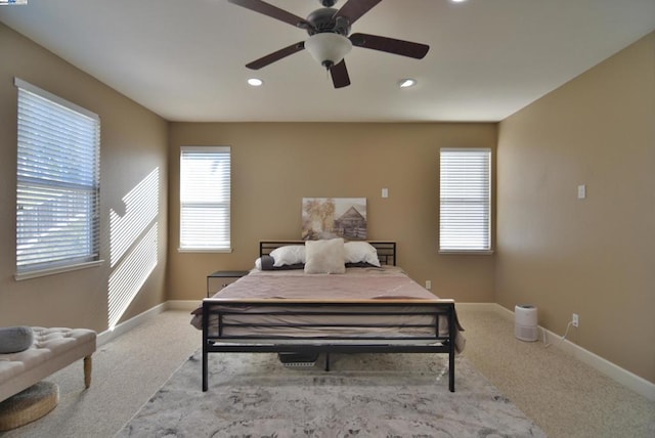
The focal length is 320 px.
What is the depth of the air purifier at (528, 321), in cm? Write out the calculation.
Endpoints: (526, 305), (526, 341)
Physical span: about 38.2 cm
Span in pixels = 341 - 305 = 36 px
Depth = focal length * physical span / span in pixels = 320 * 38.2 / 36 = 339.6 cm
